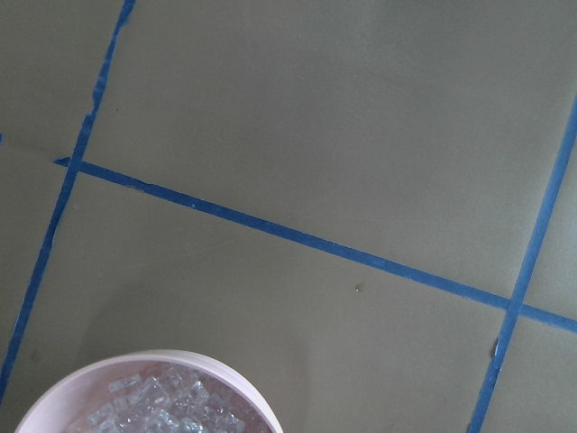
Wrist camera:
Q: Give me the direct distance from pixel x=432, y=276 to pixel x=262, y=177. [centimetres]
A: The distance is about 16.9 centimetres.
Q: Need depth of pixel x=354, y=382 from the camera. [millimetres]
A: Its depth is about 358 millimetres.
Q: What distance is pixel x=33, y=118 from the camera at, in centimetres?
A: That's 37.3 centimetres.
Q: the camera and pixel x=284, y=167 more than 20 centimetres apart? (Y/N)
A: Y
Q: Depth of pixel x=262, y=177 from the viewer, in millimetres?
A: 364 millimetres from the camera.
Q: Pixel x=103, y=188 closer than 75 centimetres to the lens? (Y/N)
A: Y
